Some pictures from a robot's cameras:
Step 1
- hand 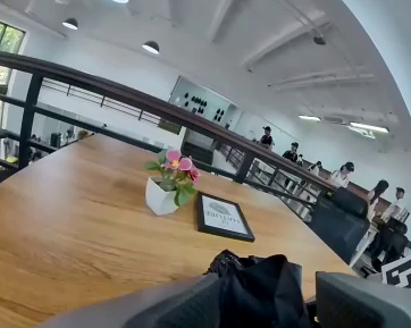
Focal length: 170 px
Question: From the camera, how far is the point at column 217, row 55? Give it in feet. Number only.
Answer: 17.2

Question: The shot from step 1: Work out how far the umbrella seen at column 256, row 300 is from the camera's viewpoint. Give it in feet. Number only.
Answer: 0.4

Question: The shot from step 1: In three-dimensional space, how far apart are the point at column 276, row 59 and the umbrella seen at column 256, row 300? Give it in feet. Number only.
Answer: 17.5

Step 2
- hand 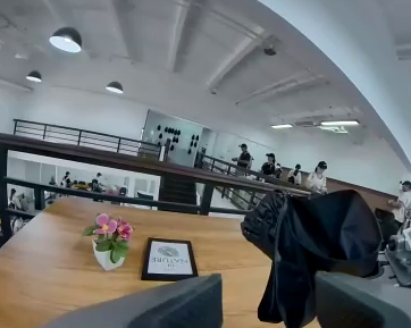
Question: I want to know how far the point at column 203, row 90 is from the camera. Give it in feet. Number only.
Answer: 19.1

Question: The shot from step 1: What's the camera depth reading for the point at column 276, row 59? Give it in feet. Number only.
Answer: 13.6

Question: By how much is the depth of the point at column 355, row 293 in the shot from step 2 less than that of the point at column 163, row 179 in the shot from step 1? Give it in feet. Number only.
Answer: 1.1

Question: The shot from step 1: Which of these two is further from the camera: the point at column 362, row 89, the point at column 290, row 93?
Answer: point at column 290, row 93

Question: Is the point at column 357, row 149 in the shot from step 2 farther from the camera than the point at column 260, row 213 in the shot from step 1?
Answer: Yep.

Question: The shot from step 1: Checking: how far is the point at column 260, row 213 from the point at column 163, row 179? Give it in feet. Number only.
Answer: 1.4

